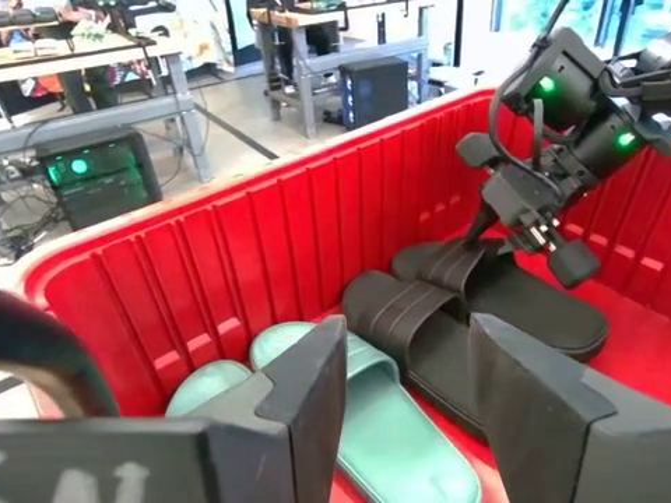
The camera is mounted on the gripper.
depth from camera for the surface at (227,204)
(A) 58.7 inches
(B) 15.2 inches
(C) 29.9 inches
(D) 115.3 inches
(B)
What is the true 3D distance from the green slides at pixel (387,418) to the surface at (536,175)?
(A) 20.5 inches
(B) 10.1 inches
(B)
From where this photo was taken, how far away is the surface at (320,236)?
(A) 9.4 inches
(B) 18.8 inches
(B)
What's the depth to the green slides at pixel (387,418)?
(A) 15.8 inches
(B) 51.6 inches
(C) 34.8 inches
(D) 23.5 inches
(A)
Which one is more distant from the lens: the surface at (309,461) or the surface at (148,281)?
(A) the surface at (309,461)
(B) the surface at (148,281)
(B)
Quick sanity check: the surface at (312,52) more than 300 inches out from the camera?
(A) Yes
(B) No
(B)
